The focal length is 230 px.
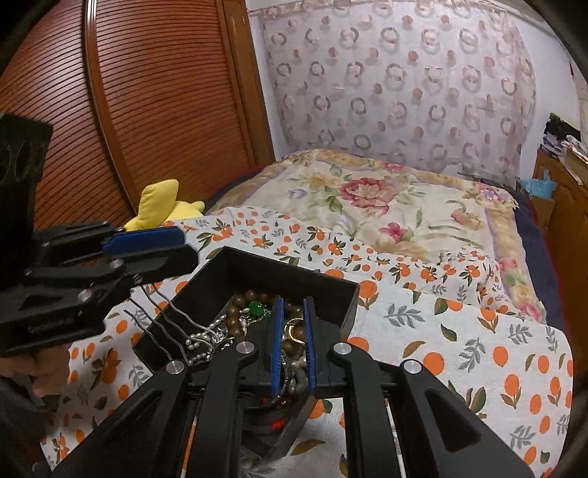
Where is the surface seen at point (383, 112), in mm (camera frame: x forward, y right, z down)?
(1463, 721, -1079)

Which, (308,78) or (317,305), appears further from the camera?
(308,78)

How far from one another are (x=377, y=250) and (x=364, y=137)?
1458mm

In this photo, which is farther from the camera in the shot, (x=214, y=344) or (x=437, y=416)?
(x=214, y=344)

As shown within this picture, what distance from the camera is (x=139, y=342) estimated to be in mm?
133

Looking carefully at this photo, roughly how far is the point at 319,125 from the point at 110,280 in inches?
81.96

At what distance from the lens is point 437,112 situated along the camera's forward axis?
4.019 ft

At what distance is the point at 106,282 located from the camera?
2.92 inches

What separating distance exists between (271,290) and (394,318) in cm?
11.5

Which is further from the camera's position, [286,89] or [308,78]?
[286,89]

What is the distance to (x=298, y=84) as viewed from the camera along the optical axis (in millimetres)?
1613

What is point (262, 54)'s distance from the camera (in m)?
1.514

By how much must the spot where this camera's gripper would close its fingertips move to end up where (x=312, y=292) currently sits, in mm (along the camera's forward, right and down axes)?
(44, 14, -3)

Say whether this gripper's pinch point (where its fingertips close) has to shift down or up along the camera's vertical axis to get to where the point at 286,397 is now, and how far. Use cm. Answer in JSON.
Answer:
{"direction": "down", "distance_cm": 6.9}

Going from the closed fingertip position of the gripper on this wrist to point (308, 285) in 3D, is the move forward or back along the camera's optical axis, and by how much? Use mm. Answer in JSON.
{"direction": "forward", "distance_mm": 43}

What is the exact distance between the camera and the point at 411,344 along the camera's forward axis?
16.0 cm

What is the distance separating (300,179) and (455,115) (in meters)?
1.381

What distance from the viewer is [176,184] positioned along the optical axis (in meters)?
0.543

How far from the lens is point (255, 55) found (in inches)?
58.50

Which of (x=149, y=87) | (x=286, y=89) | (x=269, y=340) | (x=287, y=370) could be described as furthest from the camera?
(x=286, y=89)

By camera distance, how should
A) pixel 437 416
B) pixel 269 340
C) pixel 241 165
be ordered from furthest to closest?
pixel 241 165 > pixel 269 340 > pixel 437 416

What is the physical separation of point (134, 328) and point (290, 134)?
85.40 inches

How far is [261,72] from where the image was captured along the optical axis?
5.349 feet

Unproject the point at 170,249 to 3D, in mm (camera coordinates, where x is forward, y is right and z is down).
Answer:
(111, -66, 1)

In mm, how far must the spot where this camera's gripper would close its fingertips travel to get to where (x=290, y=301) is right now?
68

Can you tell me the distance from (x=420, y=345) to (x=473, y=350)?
56 mm

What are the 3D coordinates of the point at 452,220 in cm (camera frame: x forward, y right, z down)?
(69.7, 60.2, -10.7)
